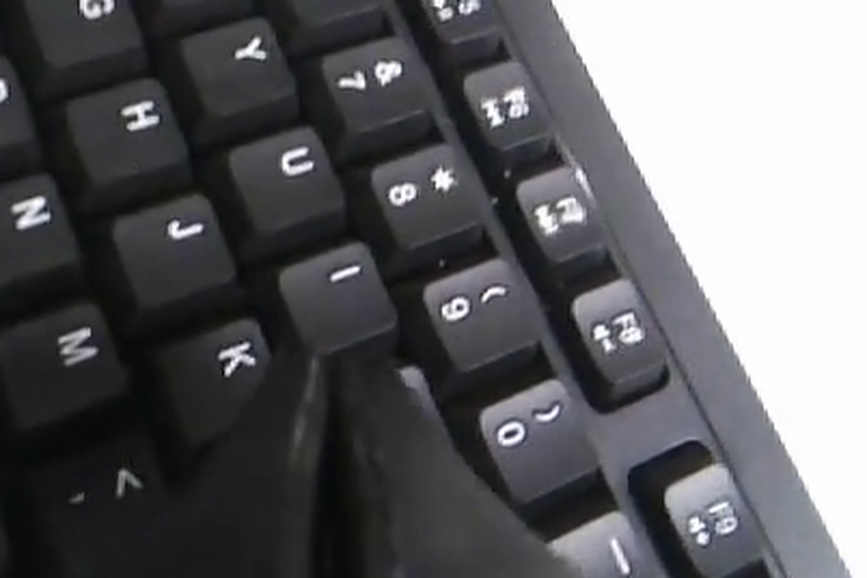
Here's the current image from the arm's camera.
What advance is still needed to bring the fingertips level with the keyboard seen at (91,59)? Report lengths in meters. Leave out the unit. 0.049
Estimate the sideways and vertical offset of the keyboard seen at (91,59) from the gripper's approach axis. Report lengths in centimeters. left 3.3 and up 3.8
